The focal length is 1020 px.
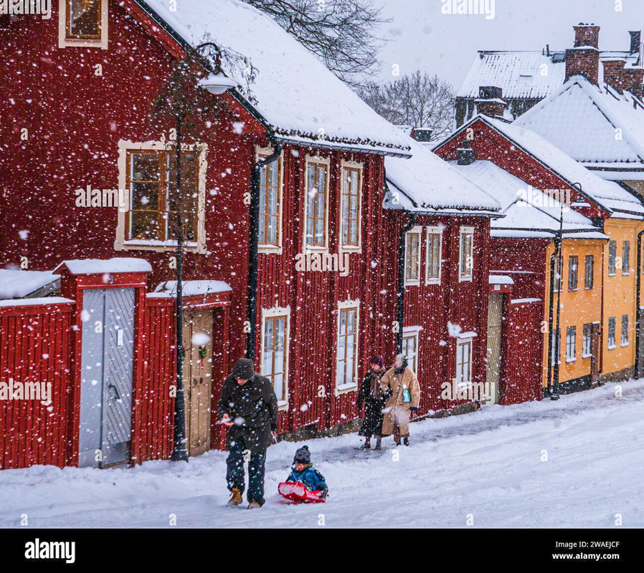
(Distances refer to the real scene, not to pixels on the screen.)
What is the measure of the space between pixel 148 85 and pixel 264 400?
621 cm

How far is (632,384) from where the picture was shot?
37.4 meters

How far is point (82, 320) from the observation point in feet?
41.5

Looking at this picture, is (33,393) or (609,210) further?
(609,210)

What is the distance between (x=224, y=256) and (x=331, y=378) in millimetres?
4135

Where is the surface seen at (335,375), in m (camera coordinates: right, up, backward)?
(0.25, -1.66, -19.00)

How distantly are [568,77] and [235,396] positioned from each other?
3940 centimetres

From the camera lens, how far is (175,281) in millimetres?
14672

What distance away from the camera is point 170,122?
14.2 m

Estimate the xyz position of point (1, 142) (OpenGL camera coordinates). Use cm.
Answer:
(-489, 221, -1558)

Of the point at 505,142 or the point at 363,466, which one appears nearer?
the point at 363,466

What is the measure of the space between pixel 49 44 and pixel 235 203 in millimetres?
3695

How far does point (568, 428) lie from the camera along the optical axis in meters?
22.8

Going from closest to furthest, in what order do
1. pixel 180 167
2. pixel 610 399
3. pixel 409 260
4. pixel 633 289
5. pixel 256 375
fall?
pixel 256 375
pixel 180 167
pixel 409 260
pixel 610 399
pixel 633 289

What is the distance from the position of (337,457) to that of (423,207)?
6761 mm

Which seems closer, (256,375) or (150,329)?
(256,375)

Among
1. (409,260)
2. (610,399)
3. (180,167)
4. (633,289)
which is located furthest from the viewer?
(633,289)

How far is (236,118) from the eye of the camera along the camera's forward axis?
50.5 ft

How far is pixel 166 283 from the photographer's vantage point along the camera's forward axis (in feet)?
48.4

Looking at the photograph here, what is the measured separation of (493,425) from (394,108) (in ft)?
146

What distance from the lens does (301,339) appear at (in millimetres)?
17719

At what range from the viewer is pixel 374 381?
57.2 feet

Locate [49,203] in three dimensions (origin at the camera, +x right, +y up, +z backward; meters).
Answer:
(-4.11, 1.26, -15.38)
